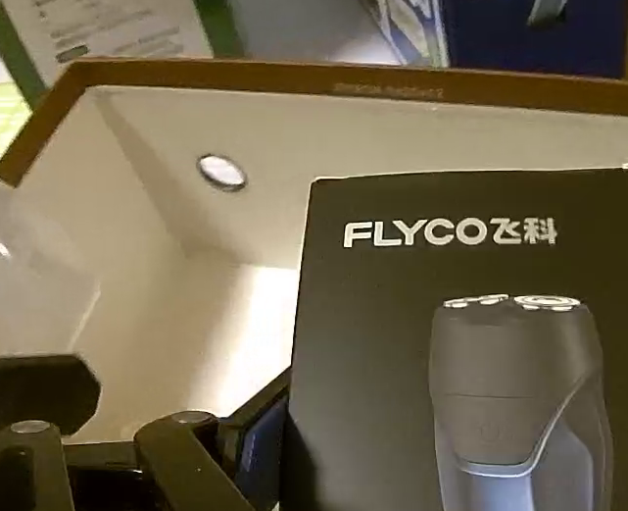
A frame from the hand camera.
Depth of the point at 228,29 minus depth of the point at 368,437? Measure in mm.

256 millimeters

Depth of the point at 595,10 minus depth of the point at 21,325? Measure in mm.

131 millimeters

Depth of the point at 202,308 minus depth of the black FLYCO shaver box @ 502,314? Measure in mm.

201 millimeters

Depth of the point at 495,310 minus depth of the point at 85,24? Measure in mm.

-231 millimeters

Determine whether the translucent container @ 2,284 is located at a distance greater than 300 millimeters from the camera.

no

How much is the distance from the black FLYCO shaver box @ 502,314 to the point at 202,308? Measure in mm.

217 millimeters

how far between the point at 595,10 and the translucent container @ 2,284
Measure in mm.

251 millimeters

